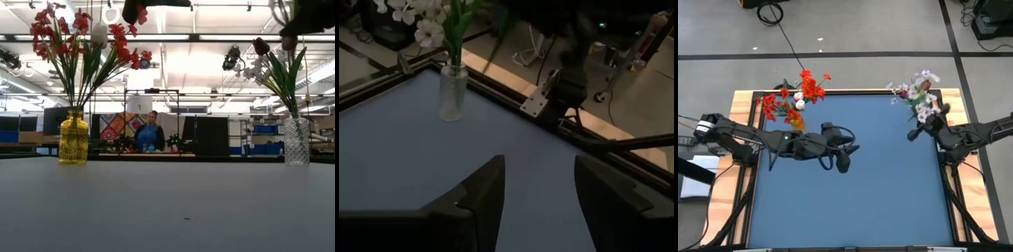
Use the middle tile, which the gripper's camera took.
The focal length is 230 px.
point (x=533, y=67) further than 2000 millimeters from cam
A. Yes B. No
A
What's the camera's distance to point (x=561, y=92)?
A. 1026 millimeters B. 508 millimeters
B
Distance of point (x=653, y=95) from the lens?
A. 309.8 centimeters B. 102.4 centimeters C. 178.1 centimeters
A
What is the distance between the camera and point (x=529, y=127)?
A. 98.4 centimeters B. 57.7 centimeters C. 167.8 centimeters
B
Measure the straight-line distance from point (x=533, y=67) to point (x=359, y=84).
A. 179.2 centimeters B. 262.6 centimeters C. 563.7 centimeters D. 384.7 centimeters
A
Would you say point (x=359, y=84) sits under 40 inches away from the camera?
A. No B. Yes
A
